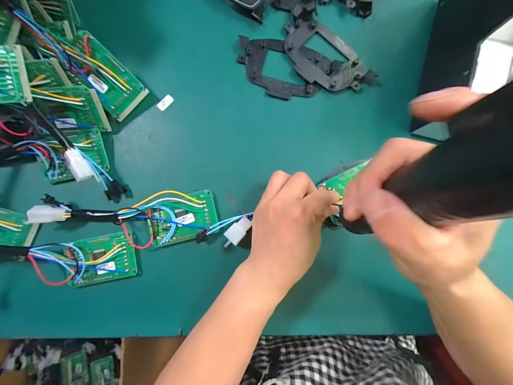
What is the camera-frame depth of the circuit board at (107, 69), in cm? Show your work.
Edge pixels: (76, 34), (143, 99)
True size across the view ≈ 10.0 cm
Apparent size = sqrt((143 - 76)^2 + (99 - 34)^2) = 93 px
Focal length ≈ 230 px
Distance = focal length * true size / apparent size = 230 * 10.0 / 93 = 24.7 cm
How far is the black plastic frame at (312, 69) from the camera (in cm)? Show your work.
Edge pixels: (287, 26), (355, 90)
True size across the view ≈ 11.0 cm
Apparent size = sqrt((355 - 287)^2 + (90 - 26)^2) = 93 px
Distance = focal length * true size / apparent size = 230 * 11.0 / 93 = 27.2 cm
